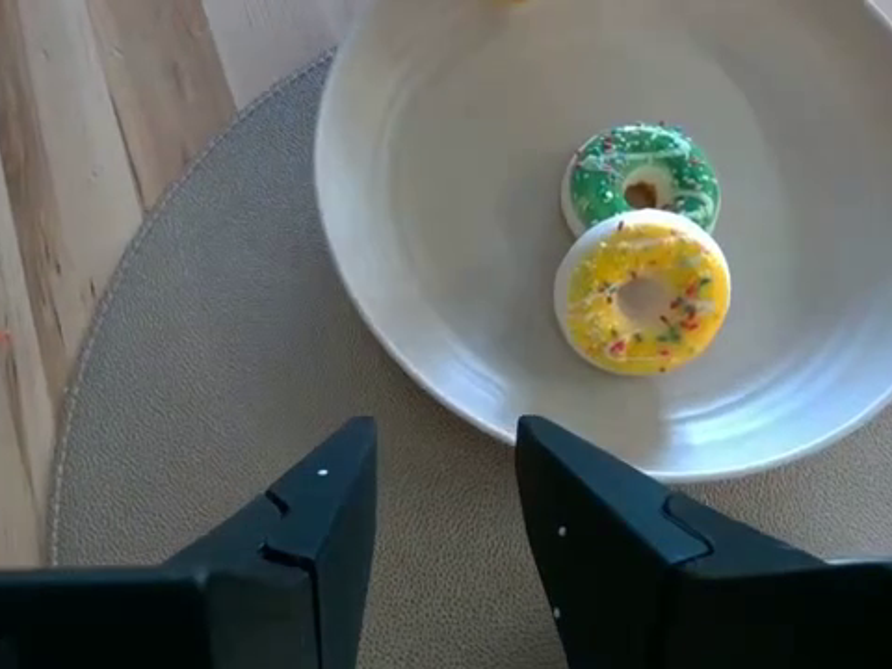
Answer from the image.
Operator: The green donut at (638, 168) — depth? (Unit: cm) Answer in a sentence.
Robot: Looking through the camera, the green donut at (638, 168) is about 18.9 centimeters away.
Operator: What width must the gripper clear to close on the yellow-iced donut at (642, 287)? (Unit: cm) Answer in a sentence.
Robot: The yellow-iced donut at (642, 287) is approximately 4.6 centimeters in width.
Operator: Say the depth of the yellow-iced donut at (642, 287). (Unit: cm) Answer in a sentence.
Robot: Seen from the camera, the yellow-iced donut at (642, 287) lies at a depth of 16.6 centimeters.
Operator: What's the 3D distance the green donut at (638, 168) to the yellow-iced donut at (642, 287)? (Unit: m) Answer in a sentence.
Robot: Going straight from the green donut at (638, 168) to the yellow-iced donut at (642, 287) covers 0.046 meters.
